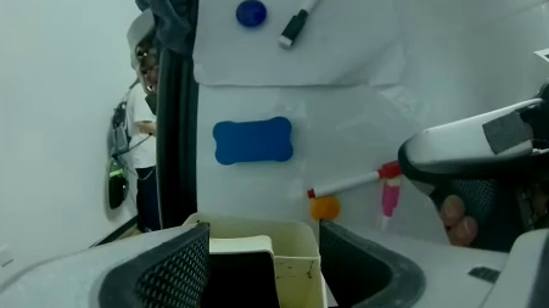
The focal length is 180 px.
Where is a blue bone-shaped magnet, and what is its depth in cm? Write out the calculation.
Position in the image: (253, 141)
Edge pixels: (216, 143), (290, 138)
Span in pixels = √((290 - 216)² + (143 - 138)²) = 74 px
Actual span ≈ 6.6 cm
Depth = focal length × actual span / span in pixels = 180 × 6.6 / 74 = 16.1 cm
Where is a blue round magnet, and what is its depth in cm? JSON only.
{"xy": [251, 14], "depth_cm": 15.7}
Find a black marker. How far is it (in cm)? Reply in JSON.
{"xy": [308, 6], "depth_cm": 15.4}
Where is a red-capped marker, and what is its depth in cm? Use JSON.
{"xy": [354, 180], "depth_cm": 16.5}
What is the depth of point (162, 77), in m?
0.161
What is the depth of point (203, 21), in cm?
15.8
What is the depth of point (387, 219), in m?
0.169
